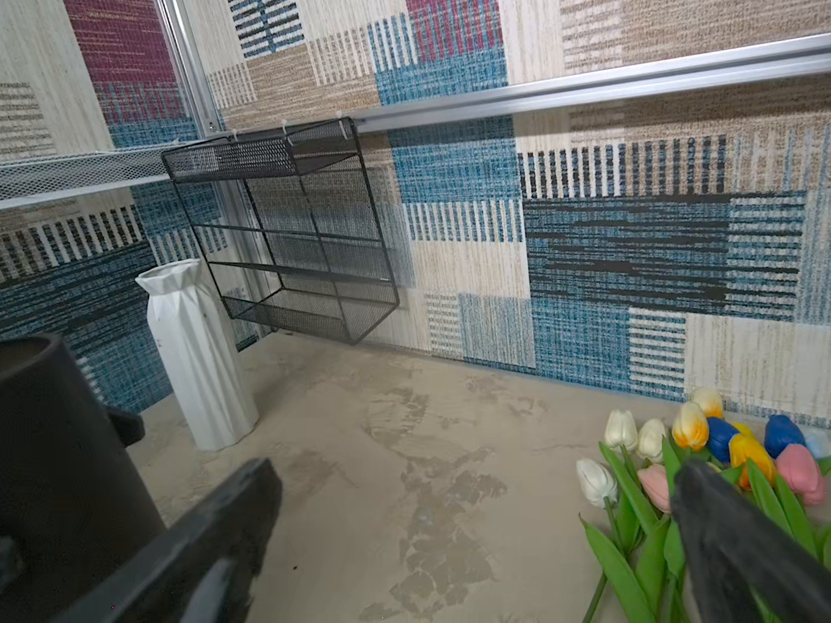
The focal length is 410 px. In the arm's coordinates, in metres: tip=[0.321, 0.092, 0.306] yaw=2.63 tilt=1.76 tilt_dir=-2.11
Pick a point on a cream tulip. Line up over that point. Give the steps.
Cream tulip: pixel (623, 428)
Spot straight below the gripper: below the image
Error right in the image ~ 0.132 m
Error up in the image ~ 0.296 m
Image right, in the arm's axes = (cos(yaw), sin(yaw)) = (cos(2.63), sin(2.63)) = (-0.872, 0.490)
Image up, in the arm's axes = (-sin(yaw), cos(yaw)) = (-0.490, -0.872)
Move = error right * image right + error up * image up = 0.132 * (-0.872, 0.490) + 0.296 * (-0.490, -0.872) = (-0.260, -0.193) m
Goal = tip + move = (0.321, 0.092) + (-0.260, -0.193) = (0.061, -0.101) m
Distance to move = sqrt((-0.260)**2 + (-0.193)**2) = 0.324 m
Lined up before moving (within 0.02 m)? 0.324 >= 0.02, so no
